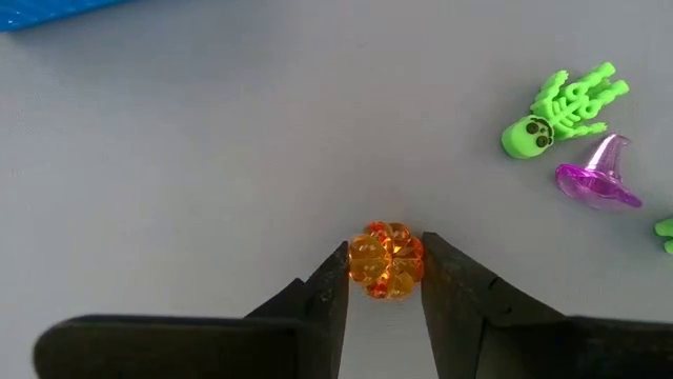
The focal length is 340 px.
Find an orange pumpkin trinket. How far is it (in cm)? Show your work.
Location: (386, 261)
Endpoints: (386, 222), (386, 298)
Size in the image = 298 - 222 = 76 px
Physical size ~ 2.2 cm
Depth = focal length * physical size / size in the image = 340 * 2.2 / 76 = 9.8 cm
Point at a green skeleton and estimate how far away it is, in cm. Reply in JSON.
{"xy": [556, 111], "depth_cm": 9.5}
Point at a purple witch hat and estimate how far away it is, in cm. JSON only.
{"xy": [599, 180], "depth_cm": 9.8}
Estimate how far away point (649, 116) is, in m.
0.100
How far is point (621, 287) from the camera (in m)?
0.101
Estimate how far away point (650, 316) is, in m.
0.100
